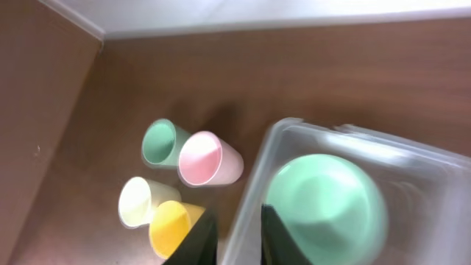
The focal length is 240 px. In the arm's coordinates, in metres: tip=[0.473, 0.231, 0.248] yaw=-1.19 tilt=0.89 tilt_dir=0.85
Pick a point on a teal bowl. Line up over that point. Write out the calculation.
Teal bowl: at (324, 197)
Spot straight below the gripper: (327, 217)
Error right in the picture ~ -0.001 m
Error up in the picture ~ 0.022 m
Picture right, in the arm's axes = (cos(yaw), sin(yaw)) = (cos(-1.19), sin(-1.19)) = (0.372, -0.928)
Picture up, in the arm's axes = (-sin(yaw), cos(yaw)) = (0.928, 0.372)
Move = error right * picture right + error up * picture up = -0.001 * (0.372, -0.928) + 0.022 * (0.928, 0.372) = (0.020, 0.009) m
New position = tip + move = (0.473, 0.231) + (0.020, 0.009) = (0.493, 0.240) m
Length of the move = sqrt(0.020**2 + 0.009**2) = 0.022 m
Lined up already (within 0.02 m)? 0.022 >= 0.02, so no
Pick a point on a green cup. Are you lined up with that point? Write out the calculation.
Green cup: at (165, 136)
Spot straight below the gripper: (327, 217)
Error right in the picture ~ -0.251 m
Error up in the picture ~ 0.133 m
Picture right, in the arm's axes = (cos(yaw), sin(yaw)) = (cos(-1.19), sin(-1.19)) = (0.372, -0.928)
Picture up, in the arm's axes = (-sin(yaw), cos(yaw)) = (0.928, 0.372)
Move = error right * picture right + error up * picture up = -0.251 * (0.372, -0.928) + 0.133 * (0.928, 0.372) = (0.030, 0.282) m
New position = tip + move = (0.473, 0.231) + (0.030, 0.282) = (0.503, 0.513) m
Length of the move = sqrt(0.030**2 + 0.282**2) = 0.284 m
Lined up (within 0.02 m)? 0.284 >= 0.02, so no
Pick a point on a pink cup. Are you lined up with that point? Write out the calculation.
Pink cup: at (210, 160)
Spot straight below the gripper: (327, 217)
Error right in the picture ~ -0.166 m
Error up in the picture ~ 0.084 m
Picture right, in the arm's axes = (cos(yaw), sin(yaw)) = (cos(-1.19), sin(-1.19)) = (0.372, -0.928)
Picture up, in the arm's axes = (-sin(yaw), cos(yaw)) = (0.928, 0.372)
Move = error right * picture right + error up * picture up = -0.166 * (0.372, -0.928) + 0.084 * (0.928, 0.372) = (0.016, 0.185) m
New position = tip + move = (0.473, 0.231) + (0.016, 0.185) = (0.489, 0.416) m
Length of the move = sqrt(0.016**2 + 0.185**2) = 0.186 m
Lined up (within 0.02 m)? 0.186 >= 0.02, so no
